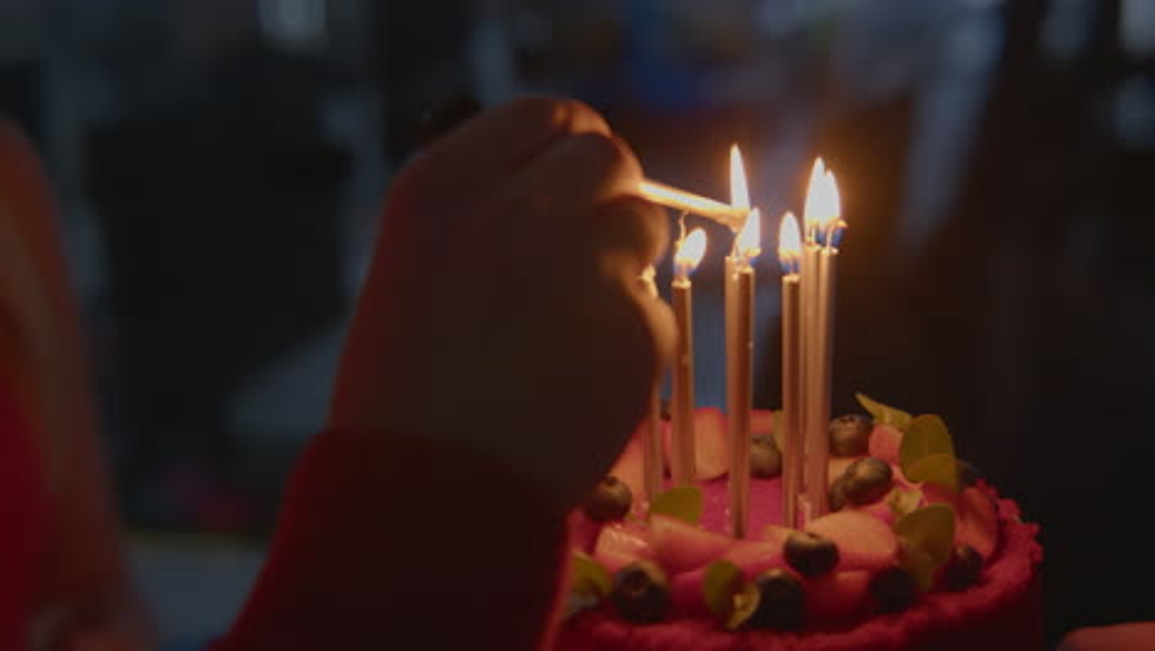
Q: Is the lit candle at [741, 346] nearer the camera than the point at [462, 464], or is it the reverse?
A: The point at [462, 464].
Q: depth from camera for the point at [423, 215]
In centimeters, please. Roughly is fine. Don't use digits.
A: Forty-four centimetres.
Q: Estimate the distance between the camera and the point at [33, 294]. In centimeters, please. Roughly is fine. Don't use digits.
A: Thirty-eight centimetres.
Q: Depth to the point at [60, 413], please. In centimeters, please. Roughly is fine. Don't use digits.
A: Thirty-eight centimetres.
